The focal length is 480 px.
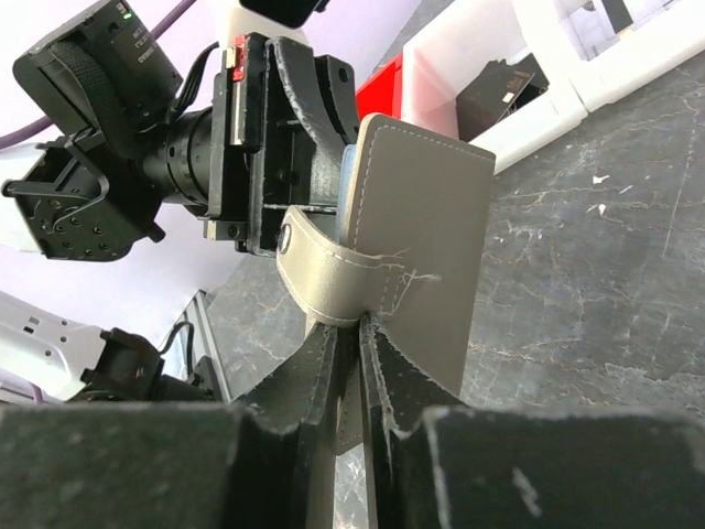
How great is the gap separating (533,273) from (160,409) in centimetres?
30.9

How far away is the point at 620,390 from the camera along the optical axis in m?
0.236

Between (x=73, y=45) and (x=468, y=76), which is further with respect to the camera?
(x=468, y=76)

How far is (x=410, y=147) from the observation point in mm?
141

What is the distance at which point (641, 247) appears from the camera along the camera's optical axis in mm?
266

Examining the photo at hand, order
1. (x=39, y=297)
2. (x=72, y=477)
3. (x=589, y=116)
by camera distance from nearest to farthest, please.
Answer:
(x=72, y=477)
(x=589, y=116)
(x=39, y=297)

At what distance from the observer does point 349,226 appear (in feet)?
0.449

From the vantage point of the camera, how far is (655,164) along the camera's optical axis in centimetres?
28.5

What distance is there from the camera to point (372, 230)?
0.457 feet

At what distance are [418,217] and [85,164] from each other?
222 mm

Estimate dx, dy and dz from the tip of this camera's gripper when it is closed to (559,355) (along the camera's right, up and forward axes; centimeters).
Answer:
(11.9, -3.5, 12.1)

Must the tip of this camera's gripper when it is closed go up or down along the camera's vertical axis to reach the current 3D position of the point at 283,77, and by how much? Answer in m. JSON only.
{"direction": "up", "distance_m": 0.099}

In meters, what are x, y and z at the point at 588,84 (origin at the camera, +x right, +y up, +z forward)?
(0.154, 0.117, 0.307)

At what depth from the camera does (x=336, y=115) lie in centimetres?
22.6

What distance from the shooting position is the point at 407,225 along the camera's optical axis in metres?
0.143

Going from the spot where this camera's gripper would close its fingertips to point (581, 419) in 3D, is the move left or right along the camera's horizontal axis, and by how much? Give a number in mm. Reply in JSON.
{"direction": "right", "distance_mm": 17}

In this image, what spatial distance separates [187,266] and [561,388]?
2.257ft

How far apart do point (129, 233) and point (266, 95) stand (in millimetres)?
144

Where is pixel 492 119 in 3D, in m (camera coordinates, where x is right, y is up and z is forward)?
(0.122, 0.126, 0.413)

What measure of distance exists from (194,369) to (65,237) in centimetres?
37.5

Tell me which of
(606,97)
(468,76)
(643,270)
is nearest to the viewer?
(643,270)

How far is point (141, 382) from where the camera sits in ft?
1.602

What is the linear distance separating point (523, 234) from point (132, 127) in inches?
10.19

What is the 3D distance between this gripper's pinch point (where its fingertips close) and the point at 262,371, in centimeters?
39.7

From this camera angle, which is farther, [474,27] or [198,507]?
[474,27]

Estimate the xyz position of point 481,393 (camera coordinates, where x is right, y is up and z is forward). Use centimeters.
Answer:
(8.1, -8.1, 29.7)
